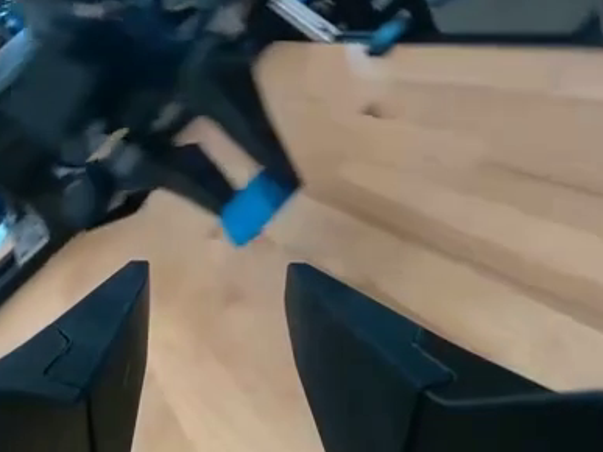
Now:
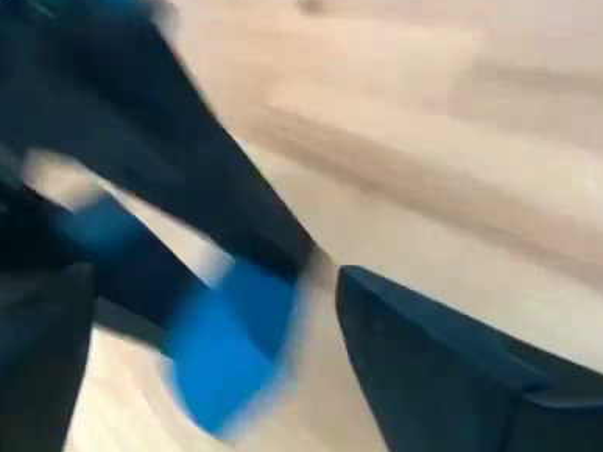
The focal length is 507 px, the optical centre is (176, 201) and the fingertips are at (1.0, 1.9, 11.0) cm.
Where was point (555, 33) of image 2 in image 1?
[536, 148]
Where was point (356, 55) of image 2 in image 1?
[401, 148]
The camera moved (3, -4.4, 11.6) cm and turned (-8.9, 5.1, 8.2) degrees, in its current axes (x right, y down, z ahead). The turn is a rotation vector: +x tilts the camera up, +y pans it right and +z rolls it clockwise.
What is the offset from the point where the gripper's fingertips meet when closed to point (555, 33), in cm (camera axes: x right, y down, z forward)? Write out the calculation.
Match in image 1: (536, 148)
Lens distortion: small
With the camera's turn undone = (536, 148) rotated by (8.9, -5.1, -8.2) degrees = (467, 25)
Shift in x = 467 − 555 = -88 px
Pixels from centre = 467 − 176 = 291 px
Depth = (focal length × move right − pixels from centre × move ahead) ÷ shift = (507 × 3 − 291 × 11.6) ÷ (-88) = (1521 − 3375.6) ÷ (-88) = -1854.6 ÷ (-88) = 21.1 cm
Right of the camera ≈ 16.0 cm
Down from the camera ≈ -7.1 cm
From the fingertips = (right, down, depth) − fingertips = (16.0, -7.1, 21.1) − (1.0, 1.9, 11.0) = (15.0, -9.0, 10.1) cm
Is that point where the fingertips would close? no
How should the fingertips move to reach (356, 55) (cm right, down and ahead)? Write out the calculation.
Match in image 1: (401, 148)
Lens distortion: small, but the parallax is too slight for a reliable depth
Depth by eye ≈ 27.6 cm
Right of the camera = (x − centre x) × depth ÷ focal length = (356 − 176) × 27.6 ÷ 507 = 9.8 cm
Down from the camera = (y − centre y) × depth ÷ focal length = (55 − 201) × 27.6 ÷ 507 = -7.9 cm
From the fingertips = (right, down, depth) − fingertips = (9.8, -7.9, 27.6) − (1.0, 1.9, 11.0) = (8.8, -9.8, 16.6) cm
Is that point where the fingertips would close? no
